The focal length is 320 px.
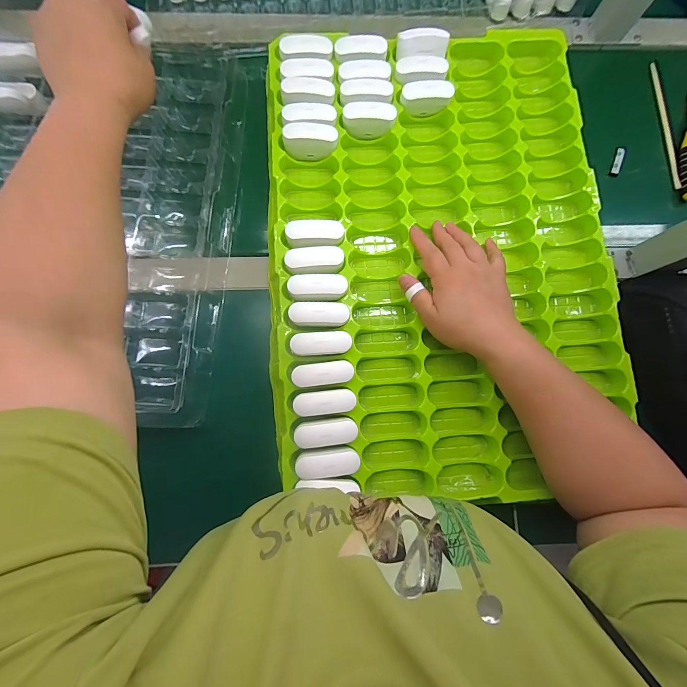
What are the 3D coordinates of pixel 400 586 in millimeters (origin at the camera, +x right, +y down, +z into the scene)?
(40, 168, 223)

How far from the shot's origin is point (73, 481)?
160 millimetres

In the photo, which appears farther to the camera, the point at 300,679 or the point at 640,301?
the point at 640,301

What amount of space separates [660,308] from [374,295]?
0.305m

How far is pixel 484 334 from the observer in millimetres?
312

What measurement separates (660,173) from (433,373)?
418mm

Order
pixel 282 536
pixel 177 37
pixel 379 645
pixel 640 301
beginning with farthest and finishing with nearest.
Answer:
pixel 177 37
pixel 640 301
pixel 282 536
pixel 379 645

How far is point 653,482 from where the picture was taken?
27.1cm

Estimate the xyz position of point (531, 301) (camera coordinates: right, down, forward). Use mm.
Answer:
(226, -51, 388)

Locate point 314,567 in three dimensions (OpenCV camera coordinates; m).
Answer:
(-0.019, 0.144, 0.207)

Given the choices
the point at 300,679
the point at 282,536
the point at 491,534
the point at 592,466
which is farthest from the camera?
the point at 592,466

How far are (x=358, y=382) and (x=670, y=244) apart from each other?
37.9 centimetres

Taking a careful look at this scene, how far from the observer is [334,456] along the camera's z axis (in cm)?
32.4

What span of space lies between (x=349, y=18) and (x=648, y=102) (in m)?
0.419

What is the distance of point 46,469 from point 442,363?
35.2 cm

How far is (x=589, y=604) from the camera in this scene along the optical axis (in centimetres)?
21.9

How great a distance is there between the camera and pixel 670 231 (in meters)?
0.358

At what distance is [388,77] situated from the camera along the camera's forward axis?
0.399m

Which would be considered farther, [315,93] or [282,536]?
[315,93]

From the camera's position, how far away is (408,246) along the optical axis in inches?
14.74

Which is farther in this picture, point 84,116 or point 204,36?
point 204,36

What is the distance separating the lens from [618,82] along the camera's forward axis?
18.78 inches

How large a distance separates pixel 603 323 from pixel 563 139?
23.7 centimetres
